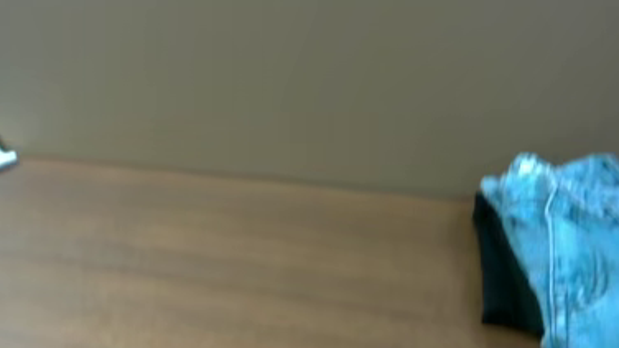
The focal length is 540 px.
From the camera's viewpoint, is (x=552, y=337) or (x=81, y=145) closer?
(x=552, y=337)

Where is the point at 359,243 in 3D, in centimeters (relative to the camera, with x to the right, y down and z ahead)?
(4.8, 6.8, 52.2)

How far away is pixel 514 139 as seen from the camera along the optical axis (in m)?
0.582

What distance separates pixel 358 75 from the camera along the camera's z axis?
0.580 m

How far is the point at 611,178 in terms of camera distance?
0.525 m

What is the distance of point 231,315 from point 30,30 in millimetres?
450

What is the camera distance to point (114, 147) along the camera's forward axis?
2.220 ft

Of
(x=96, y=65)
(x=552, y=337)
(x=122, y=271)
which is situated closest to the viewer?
(x=552, y=337)

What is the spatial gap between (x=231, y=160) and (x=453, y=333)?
0.352 m

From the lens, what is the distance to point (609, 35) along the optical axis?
0.522m

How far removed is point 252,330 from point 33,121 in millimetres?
471

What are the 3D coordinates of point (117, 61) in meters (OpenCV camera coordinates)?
(-0.228, -0.133, 0.623)

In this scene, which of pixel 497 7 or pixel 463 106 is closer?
pixel 497 7

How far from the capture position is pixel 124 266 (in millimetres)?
471

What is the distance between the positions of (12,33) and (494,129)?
574 millimetres

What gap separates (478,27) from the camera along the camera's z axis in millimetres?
538

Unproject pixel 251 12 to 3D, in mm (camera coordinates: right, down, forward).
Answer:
(-63, -170, 570)

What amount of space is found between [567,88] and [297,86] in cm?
27.2

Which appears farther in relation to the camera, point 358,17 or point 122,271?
point 358,17

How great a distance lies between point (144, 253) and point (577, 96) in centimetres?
45.0

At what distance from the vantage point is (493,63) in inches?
21.69

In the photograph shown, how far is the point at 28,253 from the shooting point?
1.595ft

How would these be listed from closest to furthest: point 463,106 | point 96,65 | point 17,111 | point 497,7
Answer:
point 497,7, point 463,106, point 96,65, point 17,111
